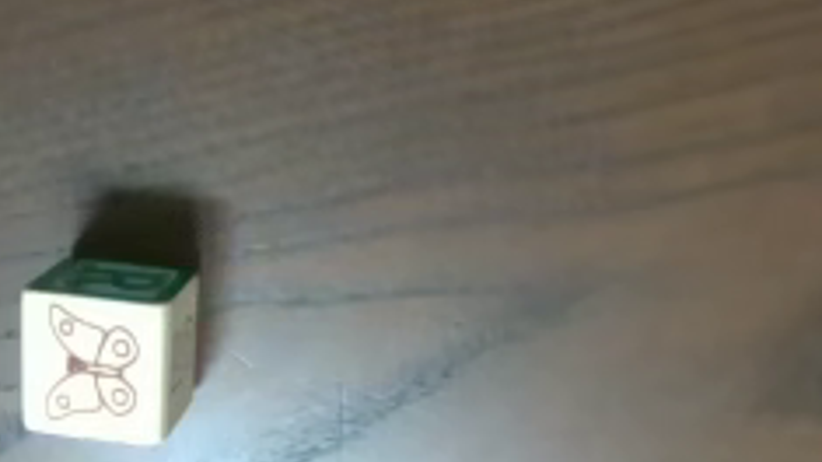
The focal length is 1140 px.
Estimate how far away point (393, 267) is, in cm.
24.8
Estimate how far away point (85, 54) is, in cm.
23.8
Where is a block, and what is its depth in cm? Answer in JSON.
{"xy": [106, 309], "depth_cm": 22.4}
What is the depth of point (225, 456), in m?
0.266
